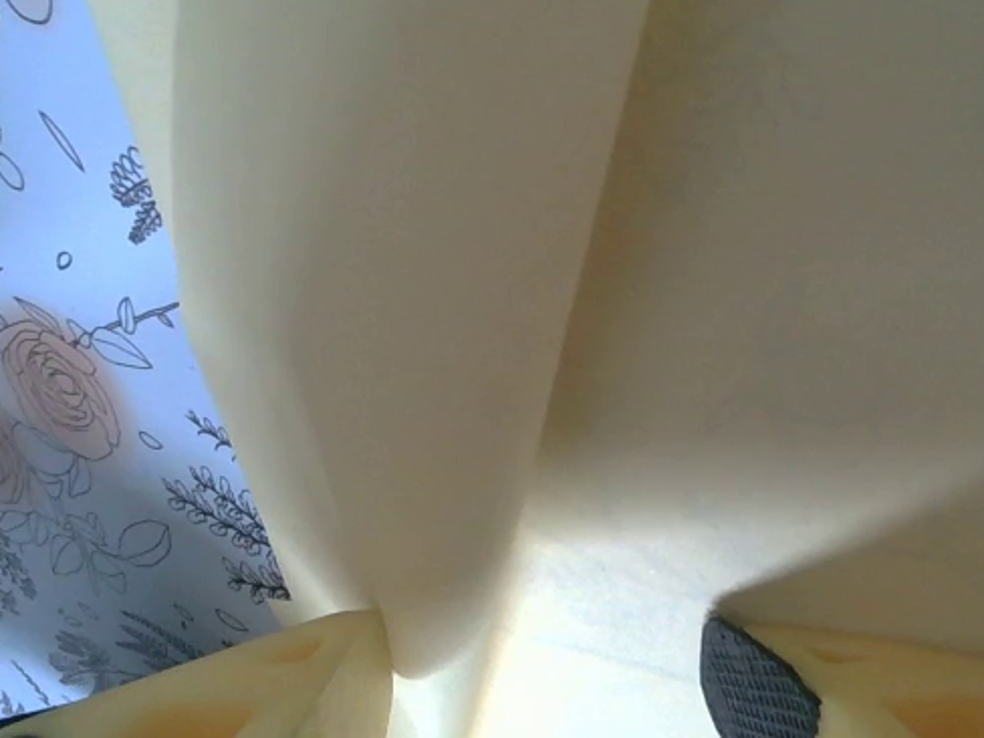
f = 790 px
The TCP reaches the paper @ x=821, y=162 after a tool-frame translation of 1.9 centimeters to the right, 5.8 centimeters up and 0.7 centimeters back.
